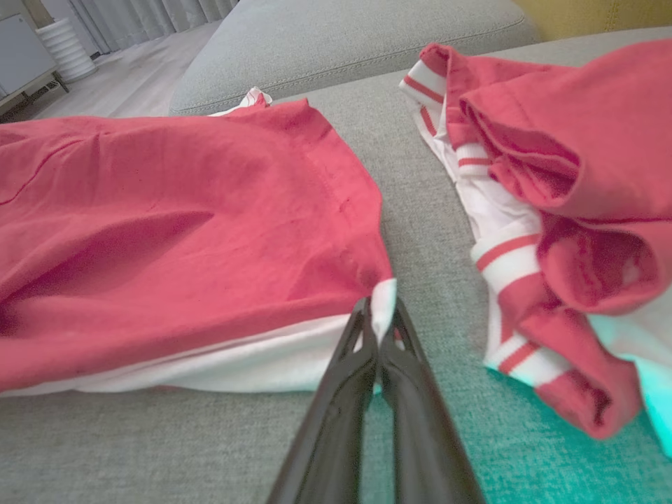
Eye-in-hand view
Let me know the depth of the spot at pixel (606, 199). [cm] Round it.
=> About 7 centimetres.
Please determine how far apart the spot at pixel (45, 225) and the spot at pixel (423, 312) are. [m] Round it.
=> About 0.16 metres.
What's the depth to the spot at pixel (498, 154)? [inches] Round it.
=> About 5 inches.
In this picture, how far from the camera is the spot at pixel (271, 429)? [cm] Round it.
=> About 10 centimetres.
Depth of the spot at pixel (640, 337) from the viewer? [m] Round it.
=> About 0.07 metres.
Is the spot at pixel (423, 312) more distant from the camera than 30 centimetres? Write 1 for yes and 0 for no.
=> 0
